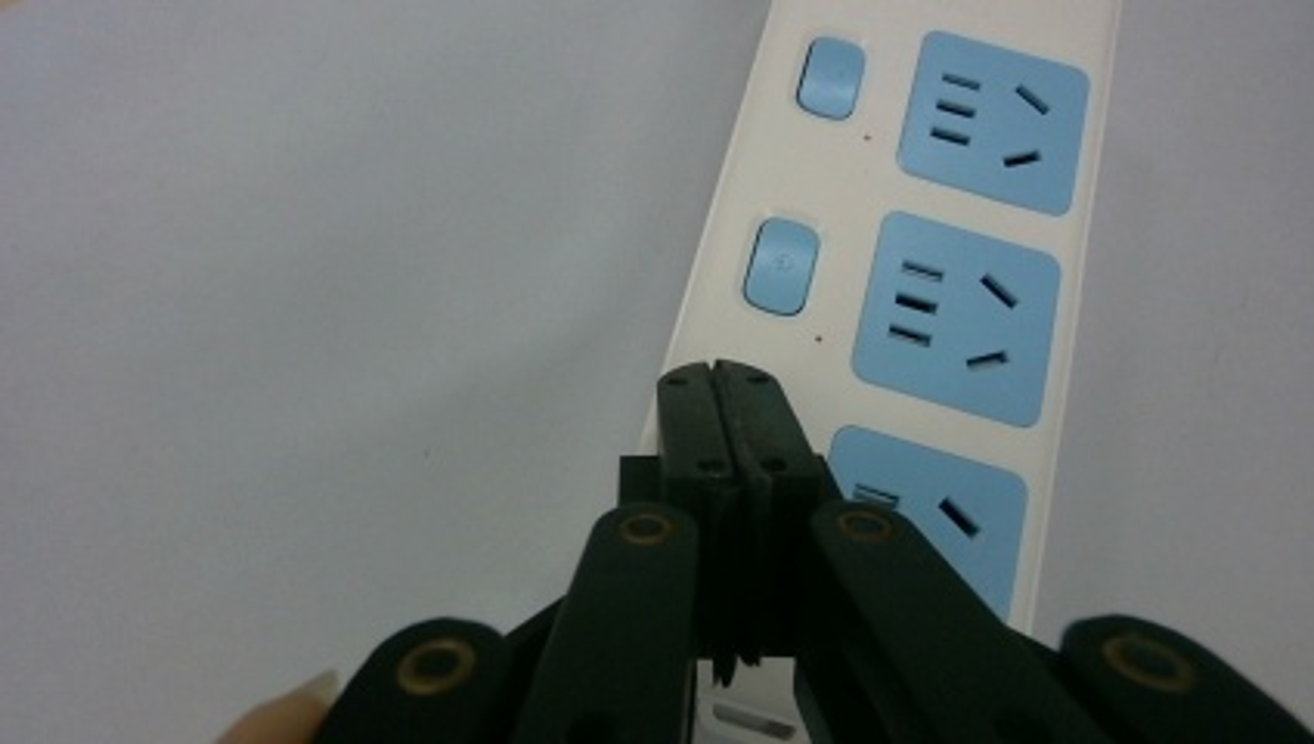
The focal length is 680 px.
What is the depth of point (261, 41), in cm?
16.6
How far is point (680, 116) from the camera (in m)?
0.166
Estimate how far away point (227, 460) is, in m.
0.143
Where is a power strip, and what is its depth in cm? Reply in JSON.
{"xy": [887, 277], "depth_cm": 12.3}
